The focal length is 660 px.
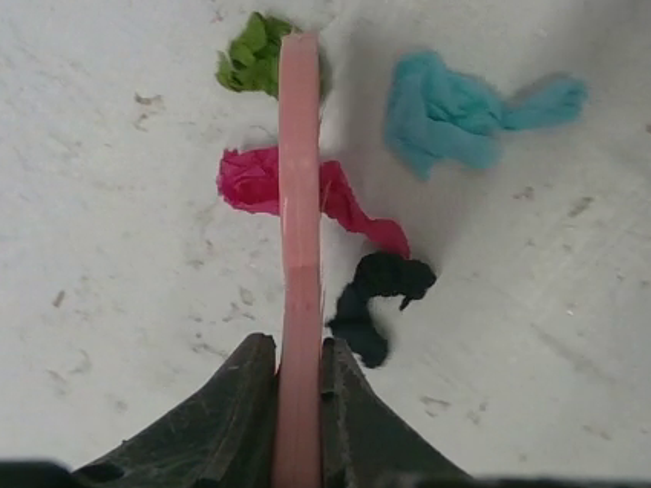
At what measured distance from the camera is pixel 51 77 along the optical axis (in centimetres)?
33.3

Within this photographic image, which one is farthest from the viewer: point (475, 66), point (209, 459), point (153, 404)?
point (153, 404)

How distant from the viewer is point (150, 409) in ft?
1.244

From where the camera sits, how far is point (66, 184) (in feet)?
1.144

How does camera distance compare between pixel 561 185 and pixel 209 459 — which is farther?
pixel 561 185

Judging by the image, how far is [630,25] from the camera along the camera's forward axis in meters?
0.269

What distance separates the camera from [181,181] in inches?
13.13

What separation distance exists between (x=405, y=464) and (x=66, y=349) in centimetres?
34.5

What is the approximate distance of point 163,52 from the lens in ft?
1.039

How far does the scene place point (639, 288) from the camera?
0.297 meters

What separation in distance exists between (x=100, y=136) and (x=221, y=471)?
0.294m

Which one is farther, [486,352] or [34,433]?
[34,433]

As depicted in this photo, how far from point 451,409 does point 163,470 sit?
283 millimetres

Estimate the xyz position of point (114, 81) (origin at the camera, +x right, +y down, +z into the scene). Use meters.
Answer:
(-0.103, -0.079, 0.326)

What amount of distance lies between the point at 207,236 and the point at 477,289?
13.7 centimetres

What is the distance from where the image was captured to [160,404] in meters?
0.377

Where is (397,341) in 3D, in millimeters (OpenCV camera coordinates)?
(36, 49, 332)

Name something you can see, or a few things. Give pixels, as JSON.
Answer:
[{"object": "brush", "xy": [299, 205]}]
